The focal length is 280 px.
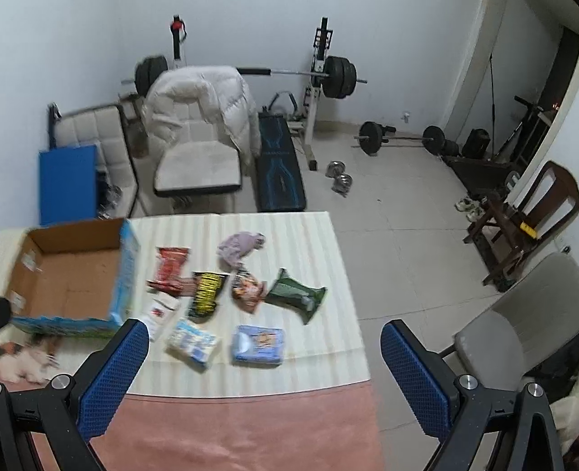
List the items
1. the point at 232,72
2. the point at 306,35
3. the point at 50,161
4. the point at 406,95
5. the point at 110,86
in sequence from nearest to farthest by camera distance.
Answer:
1. the point at 50,161
2. the point at 232,72
3. the point at 110,86
4. the point at 306,35
5. the point at 406,95

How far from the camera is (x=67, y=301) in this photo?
0.438 meters

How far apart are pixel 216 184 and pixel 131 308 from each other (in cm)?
76.2

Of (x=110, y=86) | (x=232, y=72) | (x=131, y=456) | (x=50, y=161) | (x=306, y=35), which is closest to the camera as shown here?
(x=131, y=456)

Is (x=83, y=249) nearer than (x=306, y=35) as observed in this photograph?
Yes

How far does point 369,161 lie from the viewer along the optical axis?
7.077 ft

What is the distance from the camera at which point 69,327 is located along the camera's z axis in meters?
0.367

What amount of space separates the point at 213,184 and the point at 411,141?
7.324 feet

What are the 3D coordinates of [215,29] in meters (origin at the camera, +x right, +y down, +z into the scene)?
(-0.461, -1.400, 1.472)

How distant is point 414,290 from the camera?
1460mm

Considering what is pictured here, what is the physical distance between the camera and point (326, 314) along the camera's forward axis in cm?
54.1

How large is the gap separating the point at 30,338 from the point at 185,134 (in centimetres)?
111.5

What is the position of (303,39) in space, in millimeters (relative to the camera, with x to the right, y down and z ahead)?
(133, -1389, 1646)

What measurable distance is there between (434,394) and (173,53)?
7.018ft

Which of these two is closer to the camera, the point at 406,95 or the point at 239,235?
the point at 239,235

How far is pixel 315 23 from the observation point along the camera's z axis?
61.28 inches

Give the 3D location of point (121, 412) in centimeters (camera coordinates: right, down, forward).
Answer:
(-28.1, 30.8, 34.8)

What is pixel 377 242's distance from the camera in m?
1.630

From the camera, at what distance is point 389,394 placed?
1.063 m

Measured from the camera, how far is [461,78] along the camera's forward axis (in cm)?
191.8

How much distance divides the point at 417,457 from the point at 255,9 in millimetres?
2676

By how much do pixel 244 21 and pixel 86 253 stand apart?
1.774 m

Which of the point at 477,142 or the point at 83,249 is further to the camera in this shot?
the point at 477,142
